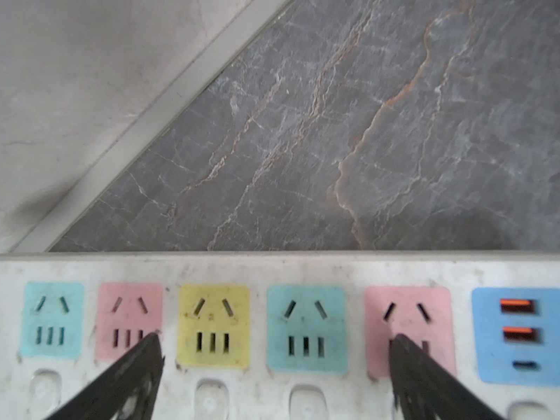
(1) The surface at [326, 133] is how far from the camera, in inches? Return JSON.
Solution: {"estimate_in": 5.5}
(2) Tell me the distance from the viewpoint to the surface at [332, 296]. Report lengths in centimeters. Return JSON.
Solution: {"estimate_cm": 10.5}
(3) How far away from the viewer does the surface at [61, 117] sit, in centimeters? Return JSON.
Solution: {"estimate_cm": 13.7}
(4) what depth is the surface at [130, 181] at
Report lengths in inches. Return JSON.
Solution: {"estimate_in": 5.9}
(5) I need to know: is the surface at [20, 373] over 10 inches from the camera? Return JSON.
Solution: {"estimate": false}
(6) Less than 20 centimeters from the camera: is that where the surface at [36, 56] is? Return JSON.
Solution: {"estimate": true}
